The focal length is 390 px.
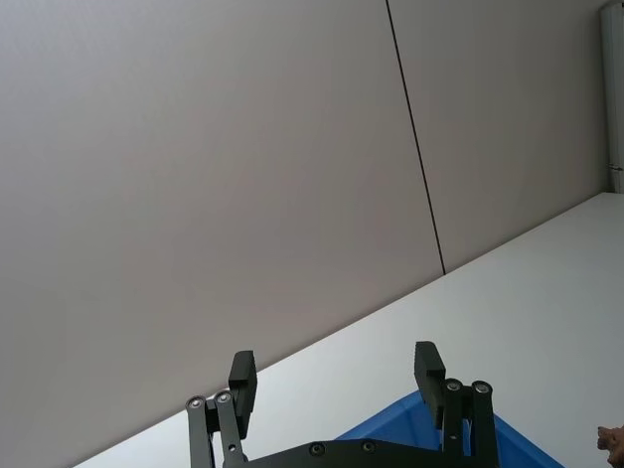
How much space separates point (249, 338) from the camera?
57.1 cm

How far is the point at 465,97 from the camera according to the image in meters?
0.636

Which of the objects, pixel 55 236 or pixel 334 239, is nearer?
pixel 55 236

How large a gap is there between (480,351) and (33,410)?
0.552 m

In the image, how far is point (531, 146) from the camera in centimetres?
71.1

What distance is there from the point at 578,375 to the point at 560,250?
29.0 centimetres

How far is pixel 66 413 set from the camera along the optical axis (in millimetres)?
491

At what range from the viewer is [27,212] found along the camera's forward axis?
17.17 inches

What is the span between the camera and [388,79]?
0.580 m

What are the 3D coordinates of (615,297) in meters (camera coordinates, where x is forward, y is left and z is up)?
(0.502, -0.393, -0.082)

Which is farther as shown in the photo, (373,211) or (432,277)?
(432,277)

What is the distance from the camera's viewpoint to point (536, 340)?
0.475 m

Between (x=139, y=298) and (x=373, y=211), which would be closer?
(x=139, y=298)

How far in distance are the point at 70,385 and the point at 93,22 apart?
16.98 inches

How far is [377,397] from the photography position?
0.464 m

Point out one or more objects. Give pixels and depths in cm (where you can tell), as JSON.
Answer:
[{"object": "brown doll", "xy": [615, 438]}, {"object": "box", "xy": [391, 431], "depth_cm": 34.4}]

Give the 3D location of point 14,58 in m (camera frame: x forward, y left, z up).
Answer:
(0.409, 0.314, 0.186)

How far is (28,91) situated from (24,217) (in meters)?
0.137
